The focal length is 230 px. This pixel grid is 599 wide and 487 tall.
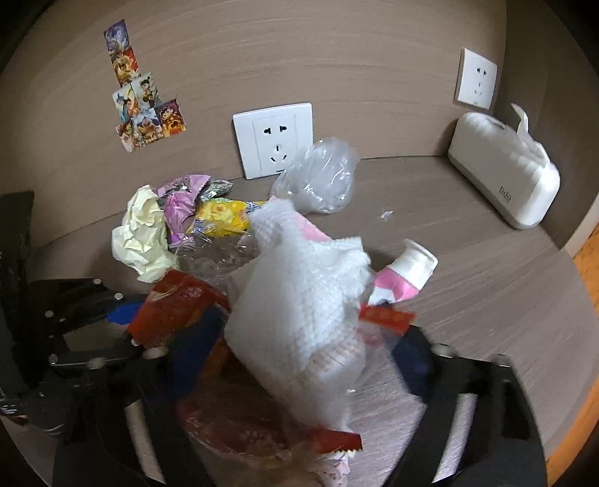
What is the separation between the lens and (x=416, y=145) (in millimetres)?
271

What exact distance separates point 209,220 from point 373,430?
0.713ft

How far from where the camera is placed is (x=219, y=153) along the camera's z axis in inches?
9.29

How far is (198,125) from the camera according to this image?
20.5cm

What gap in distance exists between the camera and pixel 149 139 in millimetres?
198

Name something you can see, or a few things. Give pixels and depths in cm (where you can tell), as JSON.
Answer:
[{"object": "red snack wrapper", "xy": [239, 422]}, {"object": "white tissue box", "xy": [505, 176]}, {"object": "pink-and-white tube", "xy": [403, 272], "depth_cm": 13.5}, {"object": "white paper towel", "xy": [300, 300]}]

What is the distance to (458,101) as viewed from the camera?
0.216m

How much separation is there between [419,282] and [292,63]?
0.224 m

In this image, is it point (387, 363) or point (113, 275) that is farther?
point (113, 275)

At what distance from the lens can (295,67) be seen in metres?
0.179

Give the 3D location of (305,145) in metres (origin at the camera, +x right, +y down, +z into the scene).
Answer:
(0.007, -0.112, 0.244)

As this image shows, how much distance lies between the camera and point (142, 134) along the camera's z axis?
0.190 m

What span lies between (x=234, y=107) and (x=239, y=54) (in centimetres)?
5.9

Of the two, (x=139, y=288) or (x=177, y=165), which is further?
(x=177, y=165)

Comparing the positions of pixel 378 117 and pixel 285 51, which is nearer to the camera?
pixel 285 51

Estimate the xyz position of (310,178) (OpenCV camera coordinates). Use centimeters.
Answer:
(1.0, -5.7, 19.4)

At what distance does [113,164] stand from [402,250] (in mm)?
337

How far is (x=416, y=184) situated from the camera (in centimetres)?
24.4
